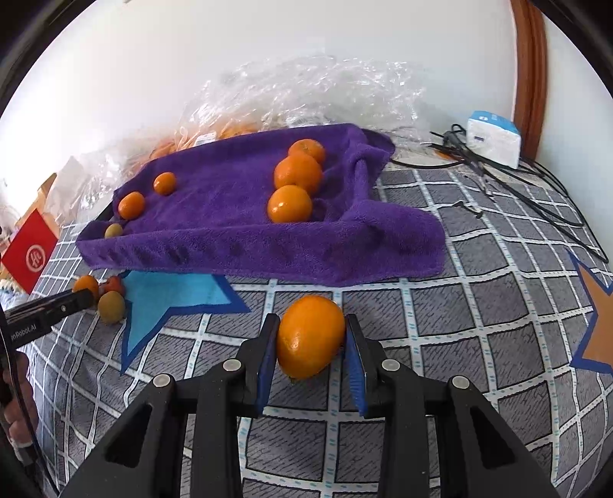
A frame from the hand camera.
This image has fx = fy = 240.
width (the larger orange) - 1 in
the larger orange camera range - 4 in
